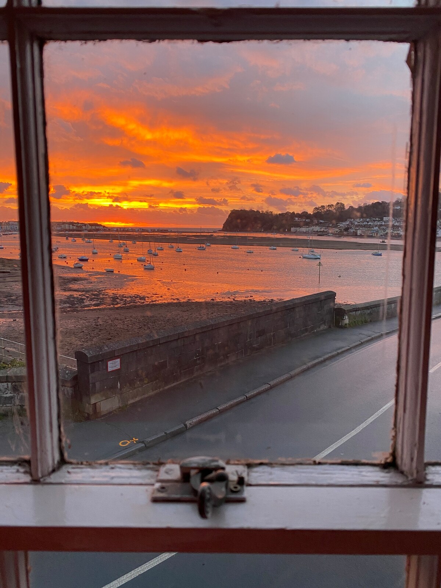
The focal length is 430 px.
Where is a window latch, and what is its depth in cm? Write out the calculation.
Pixel: (201, 484)
Edges: (155, 484), (244, 483)
Size in the image = √((244 − 155)² + (484 − 483)²) = 89 px
True size ≈ 6.8 cm
Depth = focal length × true size / size in the image = 430 × 6.8 / 89 = 32.9 cm
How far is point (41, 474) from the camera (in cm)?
33.9
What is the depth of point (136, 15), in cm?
32.0
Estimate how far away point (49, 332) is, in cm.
34.2
